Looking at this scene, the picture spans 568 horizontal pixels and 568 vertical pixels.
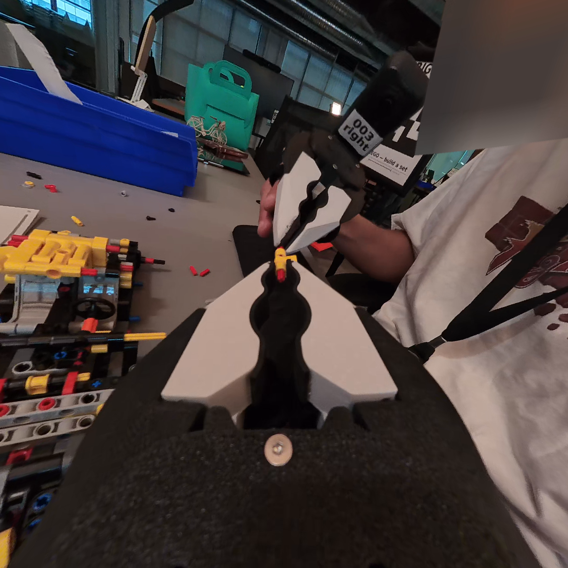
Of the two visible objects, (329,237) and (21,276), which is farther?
(329,237)

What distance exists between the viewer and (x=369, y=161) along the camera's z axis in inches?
29.43

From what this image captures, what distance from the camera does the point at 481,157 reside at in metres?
0.32

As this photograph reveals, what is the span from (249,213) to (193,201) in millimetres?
117

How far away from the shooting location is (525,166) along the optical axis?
256 mm

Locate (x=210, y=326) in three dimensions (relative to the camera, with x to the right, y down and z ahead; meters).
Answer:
(-0.027, 0.015, 0.086)

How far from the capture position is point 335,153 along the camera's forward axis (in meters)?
0.24

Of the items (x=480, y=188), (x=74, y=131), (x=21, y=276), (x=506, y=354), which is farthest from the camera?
(x=74, y=131)

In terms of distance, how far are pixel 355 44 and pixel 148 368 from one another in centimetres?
665.4

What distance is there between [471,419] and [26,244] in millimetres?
365

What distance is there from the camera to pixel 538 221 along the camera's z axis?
23.3 cm

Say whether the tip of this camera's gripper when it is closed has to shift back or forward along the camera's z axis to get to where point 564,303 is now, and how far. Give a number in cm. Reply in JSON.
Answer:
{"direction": "forward", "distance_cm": 4.5}

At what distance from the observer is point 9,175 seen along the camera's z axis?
1.050 feet

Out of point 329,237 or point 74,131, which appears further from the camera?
point 74,131

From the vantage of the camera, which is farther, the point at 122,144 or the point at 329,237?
the point at 122,144

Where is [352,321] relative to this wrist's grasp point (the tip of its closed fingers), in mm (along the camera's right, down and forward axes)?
(26, 28, -64)

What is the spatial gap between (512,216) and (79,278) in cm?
40.4

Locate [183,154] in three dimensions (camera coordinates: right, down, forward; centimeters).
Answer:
(-17.5, -22.6, 41.5)

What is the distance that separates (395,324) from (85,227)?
432 millimetres

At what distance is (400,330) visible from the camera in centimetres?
33.8

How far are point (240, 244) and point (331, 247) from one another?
2239 millimetres

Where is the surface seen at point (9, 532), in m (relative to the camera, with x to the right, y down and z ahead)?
(-0.096, 0.086, 0.083)

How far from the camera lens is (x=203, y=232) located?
385 mm

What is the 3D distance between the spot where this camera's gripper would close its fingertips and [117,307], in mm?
138

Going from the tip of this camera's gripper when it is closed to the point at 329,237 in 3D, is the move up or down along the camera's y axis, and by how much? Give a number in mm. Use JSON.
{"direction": "up", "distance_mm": 35}

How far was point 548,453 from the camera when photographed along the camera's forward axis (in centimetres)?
17.4

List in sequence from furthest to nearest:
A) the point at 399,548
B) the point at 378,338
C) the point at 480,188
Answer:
the point at 480,188
the point at 378,338
the point at 399,548
